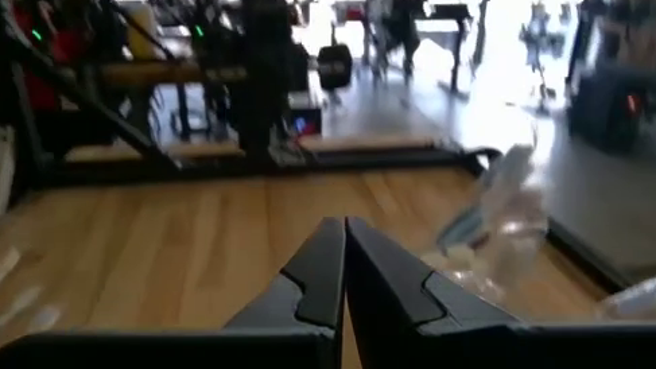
Is the spot at (270, 144) more distant from the camera than 30 centimetres? Answer: yes
how far behind the spot at (399, 306), depth-wise, is the spot at (232, 189)? Answer: around 61.6 centimetres
Quick check: how far is the spot at (270, 144) from the spot at (399, 306)? Answer: around 68.4 centimetres
Tell me how far into the scene the spot at (577, 113) sits, measured from the camera. Answer: around 331.9 centimetres
Measure how far the spot at (563, 133) and the spot at (232, 189) are from each other. Answer: around 341.5 centimetres
What's the distance to the spot at (89, 282) from the camera position? Answer: around 47.0 centimetres
